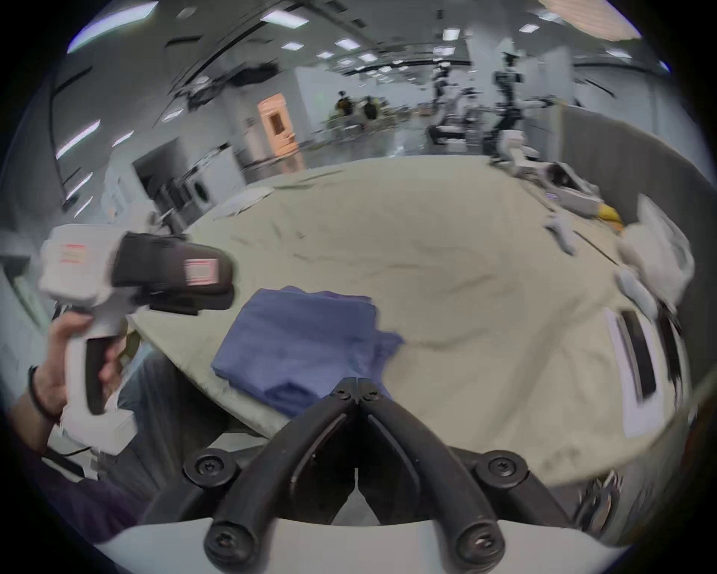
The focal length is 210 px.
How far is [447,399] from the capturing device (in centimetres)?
19.9

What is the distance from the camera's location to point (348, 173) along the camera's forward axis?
32.70 inches

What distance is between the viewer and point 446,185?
58.5 cm

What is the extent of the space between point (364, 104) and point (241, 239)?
6.409 m

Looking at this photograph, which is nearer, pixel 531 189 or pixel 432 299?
pixel 432 299

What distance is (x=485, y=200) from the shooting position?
0.484 meters

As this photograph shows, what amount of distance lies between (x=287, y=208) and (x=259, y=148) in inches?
306.27

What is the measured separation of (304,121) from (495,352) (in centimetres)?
760.5

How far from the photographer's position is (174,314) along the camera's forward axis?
0.398 m

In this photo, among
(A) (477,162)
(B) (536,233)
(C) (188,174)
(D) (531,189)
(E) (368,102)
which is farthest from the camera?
(E) (368,102)

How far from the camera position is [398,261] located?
37.1cm

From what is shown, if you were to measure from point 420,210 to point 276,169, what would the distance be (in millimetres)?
5019

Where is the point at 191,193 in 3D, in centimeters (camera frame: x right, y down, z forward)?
(-240.1, -134.5, 222.4)

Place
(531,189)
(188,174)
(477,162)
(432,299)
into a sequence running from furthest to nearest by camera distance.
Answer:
1. (188,174)
2. (477,162)
3. (531,189)
4. (432,299)

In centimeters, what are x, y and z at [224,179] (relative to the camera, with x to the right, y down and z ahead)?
(-176.1, -141.7, 219.2)

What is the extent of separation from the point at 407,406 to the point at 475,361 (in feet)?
0.325

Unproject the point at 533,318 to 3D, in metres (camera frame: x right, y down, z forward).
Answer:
(0.252, 0.044, 0.237)

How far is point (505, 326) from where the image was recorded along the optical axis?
0.793ft

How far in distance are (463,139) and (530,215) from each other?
3329mm

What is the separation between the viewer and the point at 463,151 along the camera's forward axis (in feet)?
8.488

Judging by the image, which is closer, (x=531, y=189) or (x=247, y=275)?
(x=247, y=275)

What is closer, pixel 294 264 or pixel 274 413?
pixel 274 413

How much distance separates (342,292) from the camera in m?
0.342
